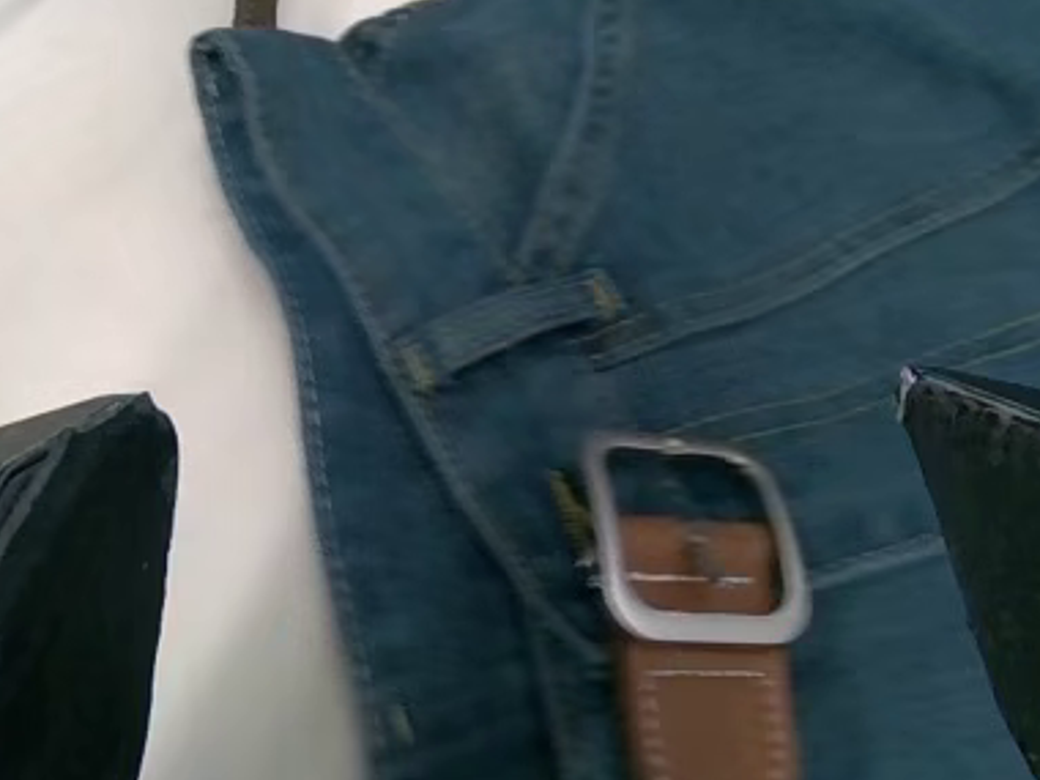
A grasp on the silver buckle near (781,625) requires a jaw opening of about 3.7 cm.
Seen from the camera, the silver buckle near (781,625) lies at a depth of 18.8 cm.
